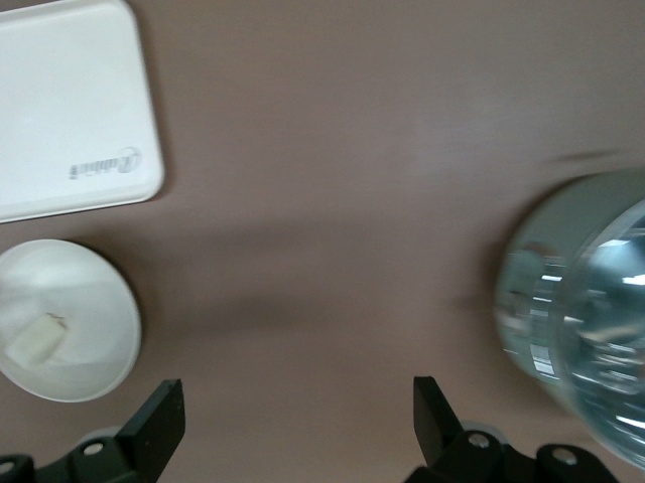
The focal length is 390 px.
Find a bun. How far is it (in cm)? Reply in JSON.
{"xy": [35, 340], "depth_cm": 46.6}
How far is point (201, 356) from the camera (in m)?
0.466
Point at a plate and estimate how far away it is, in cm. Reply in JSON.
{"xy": [67, 322], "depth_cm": 47.3}
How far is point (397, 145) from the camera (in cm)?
40.7
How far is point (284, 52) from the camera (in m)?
0.403
